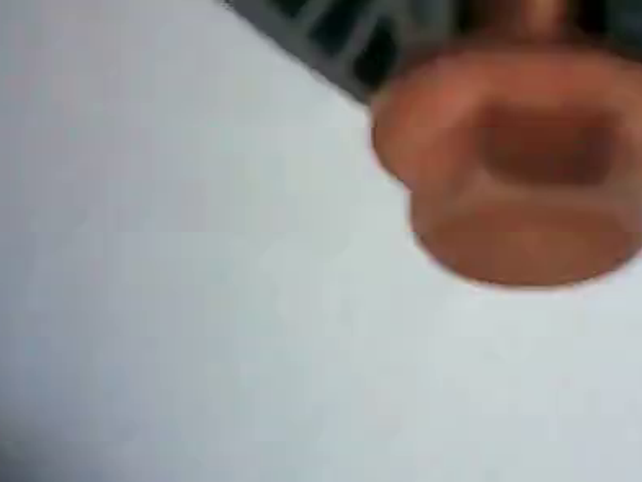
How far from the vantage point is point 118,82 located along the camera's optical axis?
0.857ft

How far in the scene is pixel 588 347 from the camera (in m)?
0.265

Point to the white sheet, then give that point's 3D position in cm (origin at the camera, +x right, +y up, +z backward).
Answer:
(307,384), at (-0.5, -5.3, -26.9)

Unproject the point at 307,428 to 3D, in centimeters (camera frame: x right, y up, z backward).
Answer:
(-0.5, -7.0, -27.0)

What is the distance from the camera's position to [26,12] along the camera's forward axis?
26.0cm

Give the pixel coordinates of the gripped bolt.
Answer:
(530, 162)

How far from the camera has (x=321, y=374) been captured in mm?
269

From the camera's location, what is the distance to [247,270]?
267 millimetres

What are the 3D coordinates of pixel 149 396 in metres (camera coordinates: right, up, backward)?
(-0.063, -0.057, -0.271)

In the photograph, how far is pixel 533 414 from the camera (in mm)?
267

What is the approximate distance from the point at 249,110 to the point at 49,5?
0.248ft

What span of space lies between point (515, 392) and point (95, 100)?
0.183 meters

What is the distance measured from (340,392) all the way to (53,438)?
108 millimetres

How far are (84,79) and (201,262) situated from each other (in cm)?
7.4

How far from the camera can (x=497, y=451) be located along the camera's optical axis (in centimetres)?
26.8

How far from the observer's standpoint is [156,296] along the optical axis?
0.882 feet
